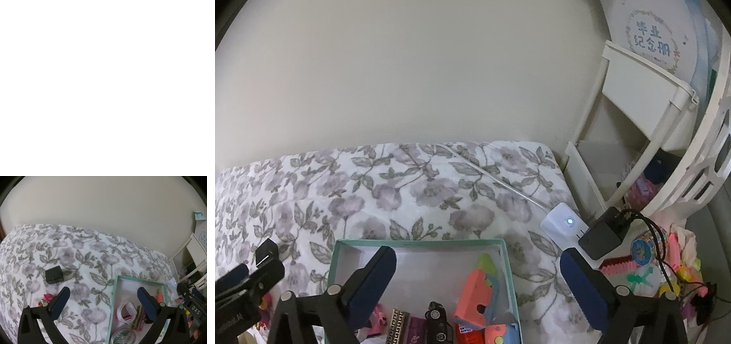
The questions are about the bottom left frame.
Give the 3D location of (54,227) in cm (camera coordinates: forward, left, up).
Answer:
(33.8, 26.9, 20.7)

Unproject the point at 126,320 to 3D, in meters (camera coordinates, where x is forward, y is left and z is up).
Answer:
(0.169, -0.061, -0.147)

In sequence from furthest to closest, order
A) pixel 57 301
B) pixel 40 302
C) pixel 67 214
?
pixel 67 214 → pixel 40 302 → pixel 57 301

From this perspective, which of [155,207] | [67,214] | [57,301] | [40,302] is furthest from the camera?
[67,214]

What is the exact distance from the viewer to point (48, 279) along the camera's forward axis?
7.13 inches

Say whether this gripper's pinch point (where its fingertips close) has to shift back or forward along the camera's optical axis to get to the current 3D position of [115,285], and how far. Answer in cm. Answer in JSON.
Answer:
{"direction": "forward", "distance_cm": 8.8}

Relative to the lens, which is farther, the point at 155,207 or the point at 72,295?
the point at 155,207

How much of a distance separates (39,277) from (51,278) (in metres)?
0.07

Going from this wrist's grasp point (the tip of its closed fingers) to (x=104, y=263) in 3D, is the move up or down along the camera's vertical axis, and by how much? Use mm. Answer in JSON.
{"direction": "up", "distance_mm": 40}

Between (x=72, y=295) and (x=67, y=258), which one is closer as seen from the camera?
(x=72, y=295)

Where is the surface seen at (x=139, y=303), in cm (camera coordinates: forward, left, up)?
(21.9, -11.9, -12.8)

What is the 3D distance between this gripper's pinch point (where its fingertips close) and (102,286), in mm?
108

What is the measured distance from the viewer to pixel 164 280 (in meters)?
0.30

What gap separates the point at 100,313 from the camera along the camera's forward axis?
0.19 m

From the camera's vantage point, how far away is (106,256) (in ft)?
0.97

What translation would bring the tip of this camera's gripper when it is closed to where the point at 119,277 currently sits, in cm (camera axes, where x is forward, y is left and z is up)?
(10.7, -4.9, -0.3)

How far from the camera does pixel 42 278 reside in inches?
7.79

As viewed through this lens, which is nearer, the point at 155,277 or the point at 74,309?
the point at 74,309

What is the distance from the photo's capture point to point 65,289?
0.306 feet

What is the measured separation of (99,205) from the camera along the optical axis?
28.6cm

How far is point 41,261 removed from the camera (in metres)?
0.23

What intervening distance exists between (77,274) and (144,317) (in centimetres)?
25.5

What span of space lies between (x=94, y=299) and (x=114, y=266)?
133 millimetres

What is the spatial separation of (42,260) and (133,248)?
0.39 meters

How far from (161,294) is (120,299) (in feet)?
0.55

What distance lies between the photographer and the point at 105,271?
264 millimetres

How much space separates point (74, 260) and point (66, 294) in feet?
0.60
